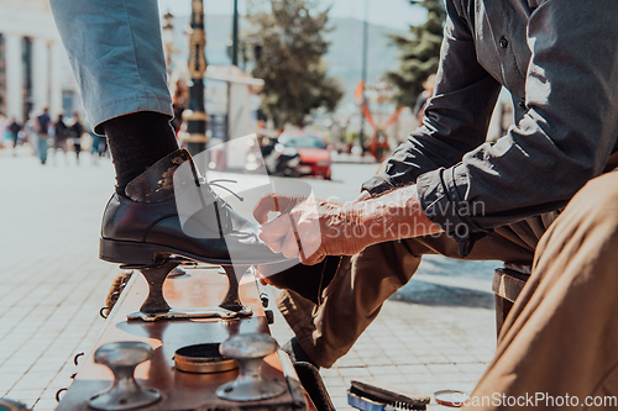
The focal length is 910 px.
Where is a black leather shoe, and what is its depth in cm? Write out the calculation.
Pixel: (171, 228)
Edge pixels: (106, 206), (284, 258)
Span in the image = √((284 - 106)² + (258 - 206)²) = 185 px
Actual span ≈ 27.0 cm
Depth = focal length · actual span / span in the image = 910 · 27.0 / 185 = 132.8 cm
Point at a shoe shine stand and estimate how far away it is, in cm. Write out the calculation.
Pixel: (163, 306)
Edge pixels: (120, 267), (251, 310)
Span in the image = √((251 - 120)² + (310 - 267)²) = 138 px
Actual span ≈ 20.0 cm
Depth = focal length · actual span / span in the image = 910 · 20.0 / 138 = 131.9 cm
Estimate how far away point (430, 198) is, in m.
1.184
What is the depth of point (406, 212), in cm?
121.0
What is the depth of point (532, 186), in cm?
113.0
